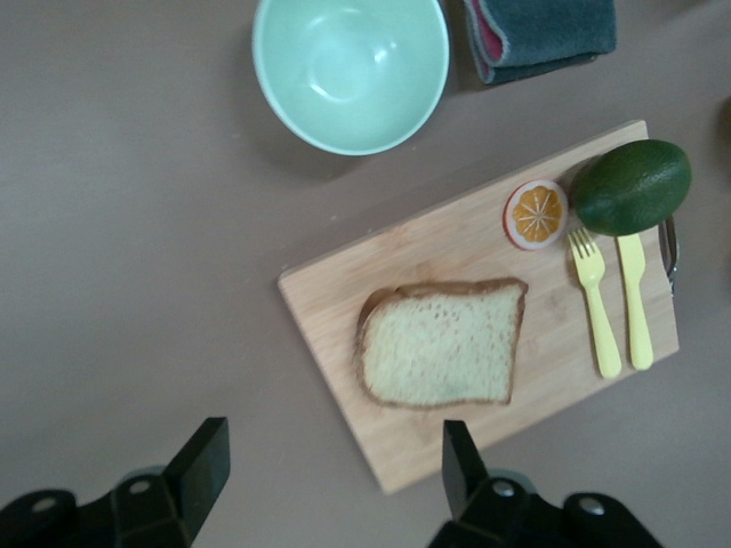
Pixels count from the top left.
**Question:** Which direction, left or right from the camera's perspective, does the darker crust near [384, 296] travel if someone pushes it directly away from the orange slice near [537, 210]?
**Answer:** left

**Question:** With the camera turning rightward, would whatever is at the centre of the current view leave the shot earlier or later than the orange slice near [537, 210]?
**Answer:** earlier

